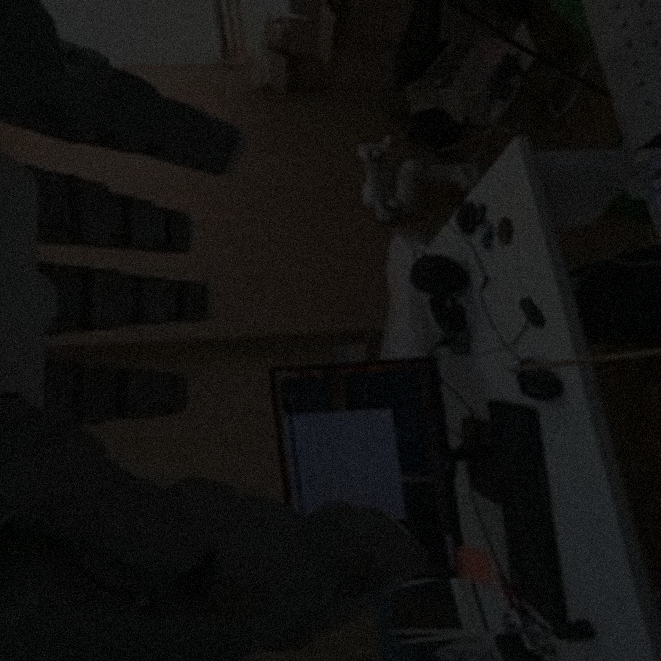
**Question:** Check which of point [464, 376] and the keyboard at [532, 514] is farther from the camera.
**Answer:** Point [464, 376]

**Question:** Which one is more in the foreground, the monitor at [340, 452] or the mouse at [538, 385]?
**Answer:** The mouse

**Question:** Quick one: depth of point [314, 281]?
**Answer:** Around 2713 millimeters

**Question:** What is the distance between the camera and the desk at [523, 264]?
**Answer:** Around 799 millimeters

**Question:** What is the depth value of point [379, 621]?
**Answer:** Around 2295 millimeters

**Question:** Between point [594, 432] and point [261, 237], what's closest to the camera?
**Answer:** Point [594, 432]

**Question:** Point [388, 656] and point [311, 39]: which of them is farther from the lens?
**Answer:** Point [311, 39]

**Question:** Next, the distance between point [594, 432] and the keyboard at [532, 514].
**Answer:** Around 266 millimeters

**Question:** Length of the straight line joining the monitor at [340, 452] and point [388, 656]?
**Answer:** Around 1967 millimeters

